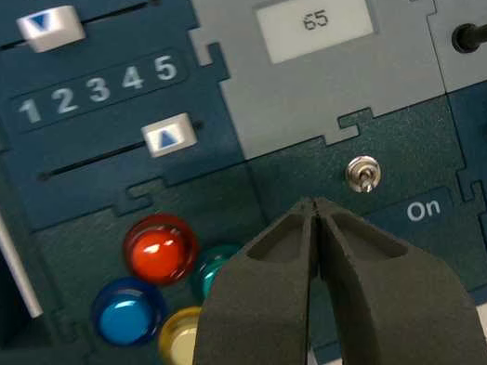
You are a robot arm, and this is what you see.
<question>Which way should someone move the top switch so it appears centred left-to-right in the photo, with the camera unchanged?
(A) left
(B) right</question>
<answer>A</answer>
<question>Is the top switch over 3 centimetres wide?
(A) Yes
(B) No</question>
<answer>B</answer>
